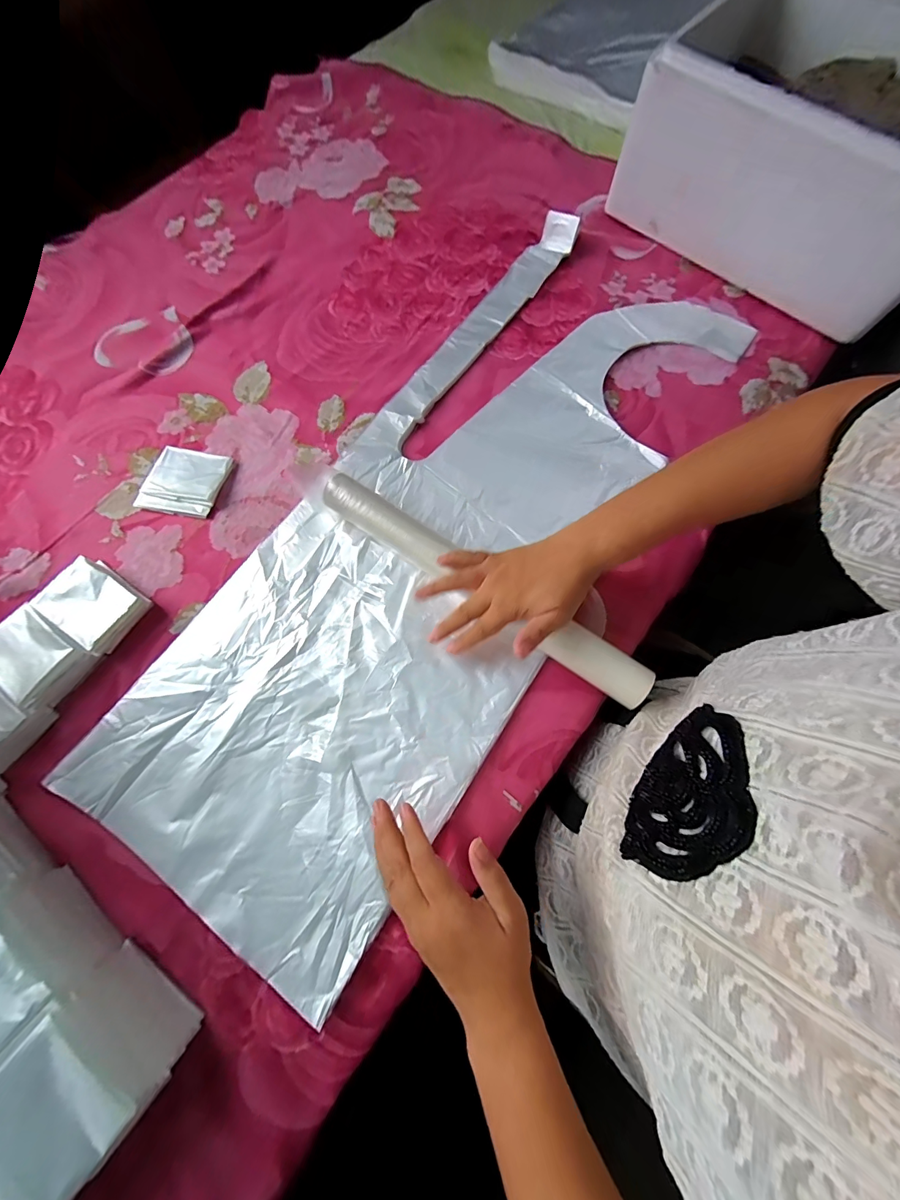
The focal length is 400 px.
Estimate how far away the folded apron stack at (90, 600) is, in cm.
39.9
